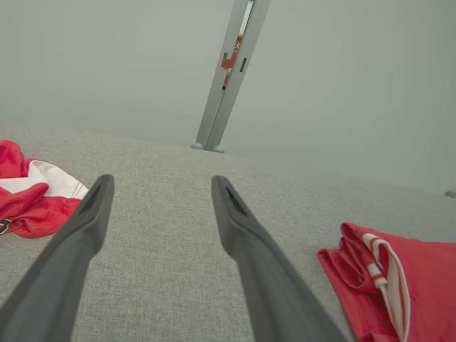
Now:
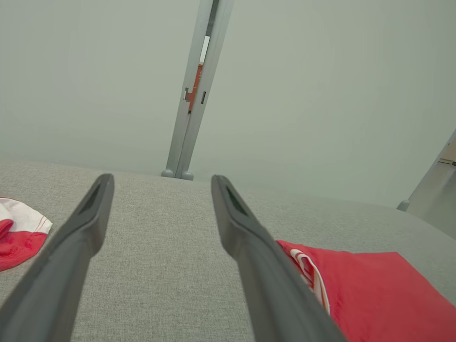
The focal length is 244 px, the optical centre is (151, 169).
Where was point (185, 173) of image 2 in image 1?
[216, 148]
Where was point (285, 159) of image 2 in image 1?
[327, 138]
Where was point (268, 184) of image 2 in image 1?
[305, 163]
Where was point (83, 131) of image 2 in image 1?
[112, 100]
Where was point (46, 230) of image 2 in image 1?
[82, 197]
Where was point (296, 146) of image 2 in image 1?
[342, 124]
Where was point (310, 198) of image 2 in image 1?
[361, 179]
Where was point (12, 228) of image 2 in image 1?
[47, 193]
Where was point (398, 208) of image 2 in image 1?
[447, 195]
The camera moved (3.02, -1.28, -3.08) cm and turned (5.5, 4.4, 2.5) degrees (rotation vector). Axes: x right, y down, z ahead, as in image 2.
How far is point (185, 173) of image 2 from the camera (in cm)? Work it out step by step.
Match in image 1: (216, 148)
Lens distortion: small
With the camera's turn undone = (216, 148) rotated by (-5.5, -4.4, -2.5) degrees = (196, 169)
Shift in x = 196 - 185 = 11 px
Pixels from centre = 196 - 151 = 45 px
Depth = (focal length × move right - pixels from centre × move ahead) / shift = (244 × 3.02 - 45 × (-3.08)) / 11 = (736.88 - (-138.6)) / 11 = 875.48 / 11 = 79.6 cm
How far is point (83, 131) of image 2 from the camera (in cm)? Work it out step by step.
Match in image 1: (112, 100)
Lens distortion: small
With the camera's turn undone = (112, 100) rotated by (-5.5, -4.4, -2.5) degrees = (91, 126)
Shift in x = 91 - 83 = 8 px, too small to triangulate
Depth by eye ≈ 72.0 cm
